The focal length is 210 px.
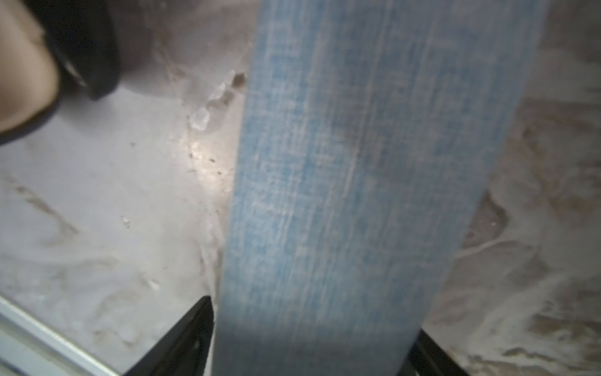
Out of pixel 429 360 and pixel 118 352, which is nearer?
pixel 429 360

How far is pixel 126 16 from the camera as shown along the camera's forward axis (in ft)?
0.237

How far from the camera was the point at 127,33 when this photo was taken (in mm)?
73

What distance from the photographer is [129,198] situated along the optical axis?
0.294ft

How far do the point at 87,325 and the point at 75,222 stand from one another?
0.055 meters

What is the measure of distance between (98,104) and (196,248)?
0.211 feet

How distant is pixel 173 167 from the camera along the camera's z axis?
8.5 cm

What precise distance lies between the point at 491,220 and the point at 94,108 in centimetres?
16.0

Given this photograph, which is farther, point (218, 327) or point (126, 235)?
point (126, 235)

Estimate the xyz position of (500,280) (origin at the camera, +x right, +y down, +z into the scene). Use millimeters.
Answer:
(89, 37, 91)

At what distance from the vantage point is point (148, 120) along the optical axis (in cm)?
8.1

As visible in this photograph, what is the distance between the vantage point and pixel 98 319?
10.8cm

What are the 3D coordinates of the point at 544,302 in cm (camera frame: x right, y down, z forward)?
(10.9, 4.7, 9.3)

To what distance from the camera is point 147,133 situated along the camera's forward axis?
0.269ft

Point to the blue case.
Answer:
(358,195)

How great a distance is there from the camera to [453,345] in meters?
0.101

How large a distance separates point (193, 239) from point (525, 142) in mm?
134
